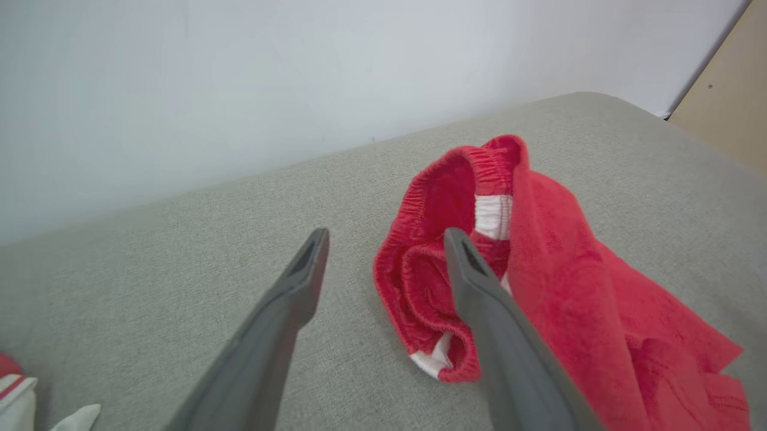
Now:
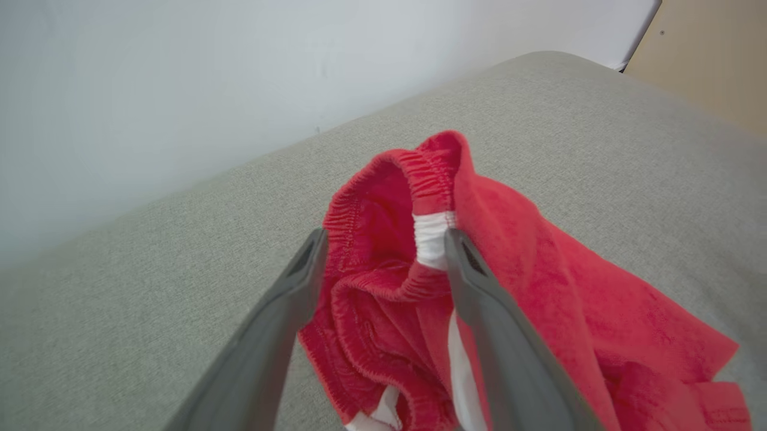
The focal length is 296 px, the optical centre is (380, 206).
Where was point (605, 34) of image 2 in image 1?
[652, 82]
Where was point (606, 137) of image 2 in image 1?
[642, 173]
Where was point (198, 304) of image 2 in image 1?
[287, 258]
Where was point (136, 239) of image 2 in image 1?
[233, 204]
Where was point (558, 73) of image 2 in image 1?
[602, 113]
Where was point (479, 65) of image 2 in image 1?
[526, 98]
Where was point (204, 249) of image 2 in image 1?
[291, 218]
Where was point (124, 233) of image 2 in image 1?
[223, 198]
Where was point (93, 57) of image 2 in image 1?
[211, 54]
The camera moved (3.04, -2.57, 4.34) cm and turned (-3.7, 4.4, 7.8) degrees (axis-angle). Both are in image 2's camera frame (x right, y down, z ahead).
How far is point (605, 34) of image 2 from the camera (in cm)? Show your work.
Same point in image 1: (652, 82)
Lens distortion: too large to triangulate
Estimated depth ≈ 83.3 cm
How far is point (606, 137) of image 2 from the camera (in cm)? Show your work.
Same point in image 1: (642, 173)
Lens distortion: too large to triangulate
Estimated depth ≈ 30.8 cm
